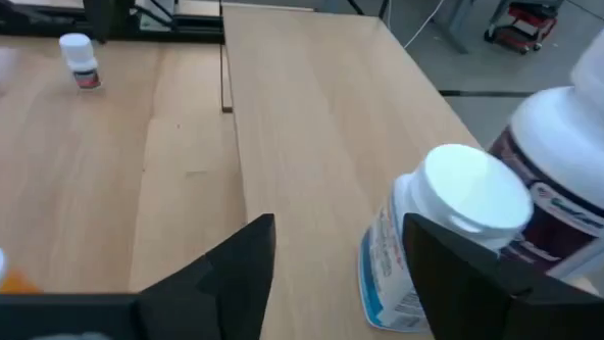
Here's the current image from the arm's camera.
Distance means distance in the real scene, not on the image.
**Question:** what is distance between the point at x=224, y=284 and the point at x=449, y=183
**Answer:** 8.4 cm

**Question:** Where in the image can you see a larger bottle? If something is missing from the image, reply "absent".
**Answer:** x=576, y=137

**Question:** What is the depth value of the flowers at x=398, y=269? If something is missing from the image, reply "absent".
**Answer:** absent

